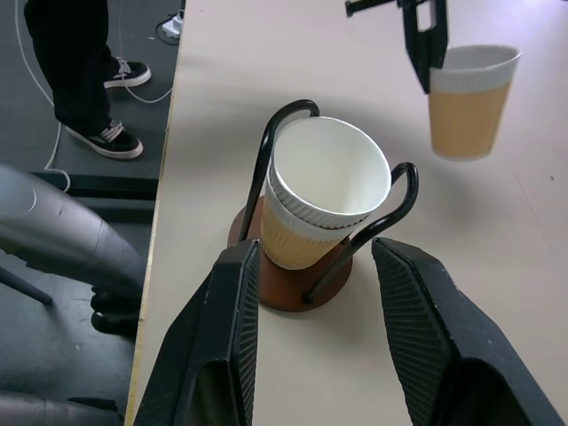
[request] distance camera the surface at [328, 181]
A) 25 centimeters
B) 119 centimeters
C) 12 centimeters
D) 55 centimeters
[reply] A
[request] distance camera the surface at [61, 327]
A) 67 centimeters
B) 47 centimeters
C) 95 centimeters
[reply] C
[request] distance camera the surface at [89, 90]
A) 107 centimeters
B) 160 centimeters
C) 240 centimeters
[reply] A
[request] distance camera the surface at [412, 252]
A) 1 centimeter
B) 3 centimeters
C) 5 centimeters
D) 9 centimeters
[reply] D
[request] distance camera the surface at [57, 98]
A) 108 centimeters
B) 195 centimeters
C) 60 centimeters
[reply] A
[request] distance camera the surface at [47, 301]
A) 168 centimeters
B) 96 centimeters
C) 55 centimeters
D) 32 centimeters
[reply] B
